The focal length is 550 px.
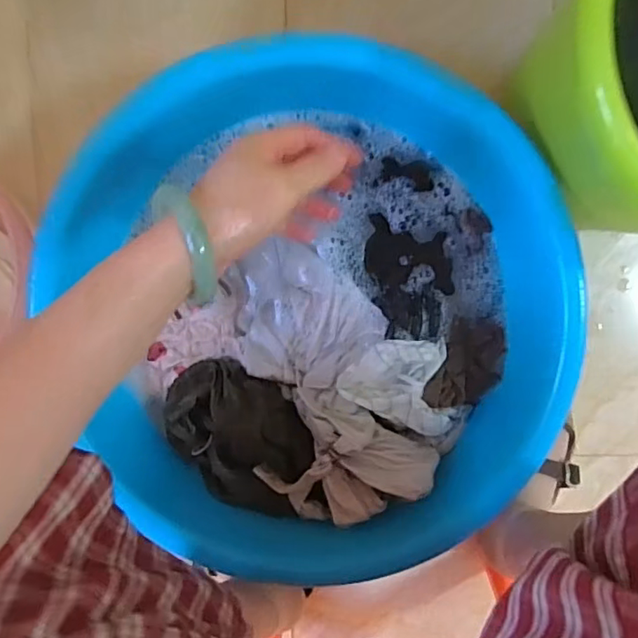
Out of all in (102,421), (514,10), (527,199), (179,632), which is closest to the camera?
(179,632)

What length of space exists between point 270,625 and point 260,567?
8.0 cm

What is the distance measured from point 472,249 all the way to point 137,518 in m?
0.429

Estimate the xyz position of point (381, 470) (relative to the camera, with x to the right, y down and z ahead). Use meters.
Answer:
(0.061, 0.148, 0.538)

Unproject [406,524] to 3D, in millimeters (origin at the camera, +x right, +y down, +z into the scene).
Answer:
(88, 206, 549)

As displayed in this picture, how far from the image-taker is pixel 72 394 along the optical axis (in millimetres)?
249

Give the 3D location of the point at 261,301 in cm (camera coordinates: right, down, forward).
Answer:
(-6.2, -1.9, 59.6)

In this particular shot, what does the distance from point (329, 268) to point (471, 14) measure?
13.67 inches

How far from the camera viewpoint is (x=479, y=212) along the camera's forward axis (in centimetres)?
56.8

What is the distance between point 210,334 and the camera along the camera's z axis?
597 mm

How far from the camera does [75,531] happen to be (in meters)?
0.385

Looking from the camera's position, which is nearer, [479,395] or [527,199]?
[527,199]

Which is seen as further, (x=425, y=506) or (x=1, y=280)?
(x=1, y=280)

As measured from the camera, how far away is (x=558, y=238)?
1.594ft

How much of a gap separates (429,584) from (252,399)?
364 mm

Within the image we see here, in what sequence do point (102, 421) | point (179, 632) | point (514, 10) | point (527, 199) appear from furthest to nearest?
point (514, 10) > point (102, 421) > point (527, 199) > point (179, 632)

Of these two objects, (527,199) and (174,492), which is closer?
(527,199)

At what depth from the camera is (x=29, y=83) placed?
0.647 m

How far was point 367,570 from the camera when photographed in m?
0.541

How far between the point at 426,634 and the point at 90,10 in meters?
0.864

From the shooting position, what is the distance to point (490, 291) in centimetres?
57.9

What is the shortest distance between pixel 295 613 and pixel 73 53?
70.4 centimetres

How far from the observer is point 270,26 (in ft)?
2.089
